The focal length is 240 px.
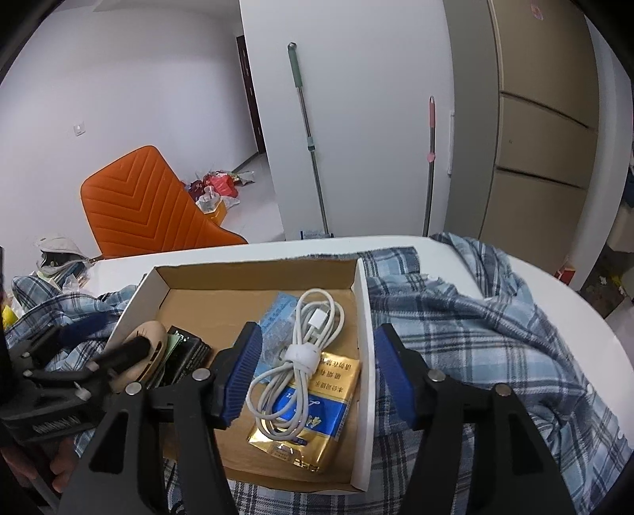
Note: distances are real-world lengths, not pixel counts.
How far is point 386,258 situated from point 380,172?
3.315ft

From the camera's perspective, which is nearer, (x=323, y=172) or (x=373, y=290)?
(x=373, y=290)

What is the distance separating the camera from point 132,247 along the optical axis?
676mm

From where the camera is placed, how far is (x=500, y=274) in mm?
213

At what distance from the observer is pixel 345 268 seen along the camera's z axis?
0.222m

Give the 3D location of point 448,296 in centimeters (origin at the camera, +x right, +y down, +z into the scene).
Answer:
(11.4, 2.8, 18.6)

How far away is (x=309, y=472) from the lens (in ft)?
0.390

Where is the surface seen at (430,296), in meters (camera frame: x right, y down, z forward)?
(0.099, 0.027, 0.193)

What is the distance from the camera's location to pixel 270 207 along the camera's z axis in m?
2.135

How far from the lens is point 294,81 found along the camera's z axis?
2.966 ft

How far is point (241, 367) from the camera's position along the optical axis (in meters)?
0.088

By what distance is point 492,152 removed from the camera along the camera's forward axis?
577mm

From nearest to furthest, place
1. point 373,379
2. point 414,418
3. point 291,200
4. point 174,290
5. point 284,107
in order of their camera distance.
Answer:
point 414,418 < point 373,379 < point 174,290 < point 284,107 < point 291,200

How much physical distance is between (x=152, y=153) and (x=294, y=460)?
0.965 meters

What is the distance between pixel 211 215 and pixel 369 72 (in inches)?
63.98

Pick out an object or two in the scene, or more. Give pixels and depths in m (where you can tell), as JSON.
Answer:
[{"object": "open cardboard box", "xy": [367, 357], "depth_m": 0.149}, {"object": "blue packet", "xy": [277, 321], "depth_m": 0.189}, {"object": "orange chair", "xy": [147, 206], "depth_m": 0.698}, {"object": "coiled white cable", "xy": [305, 349]}, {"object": "white table", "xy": [555, 293]}, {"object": "blue plaid cloth", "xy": [476, 325], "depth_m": 0.154}]

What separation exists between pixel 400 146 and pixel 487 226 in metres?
0.581
